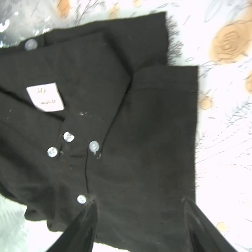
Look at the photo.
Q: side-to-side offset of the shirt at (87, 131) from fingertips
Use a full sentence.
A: The side-to-side move that centers the gripper on the shirt at (87, 131) is 57 millimetres to the left.
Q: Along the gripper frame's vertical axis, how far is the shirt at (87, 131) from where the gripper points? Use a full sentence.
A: In the eye-in-hand camera, the up/down gap between the gripper's aim and the shirt at (87, 131) is 15 millimetres up.
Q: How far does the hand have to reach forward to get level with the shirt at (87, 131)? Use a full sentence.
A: To be level with the shirt at (87, 131), the gripper must still advance 73 millimetres.
